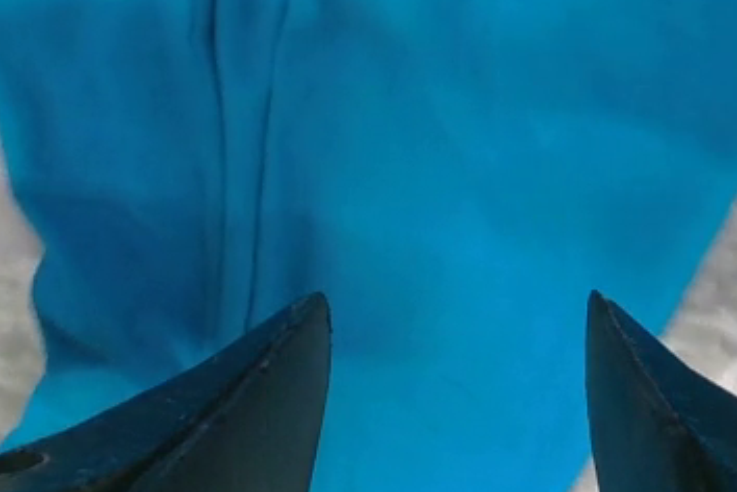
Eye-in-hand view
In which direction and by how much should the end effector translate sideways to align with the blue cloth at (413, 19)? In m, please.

0.011 metres to the left

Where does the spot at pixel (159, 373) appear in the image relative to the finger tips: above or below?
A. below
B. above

A

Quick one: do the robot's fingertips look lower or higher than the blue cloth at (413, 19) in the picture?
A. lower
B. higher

A

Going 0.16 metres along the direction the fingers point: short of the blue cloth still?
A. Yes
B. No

B

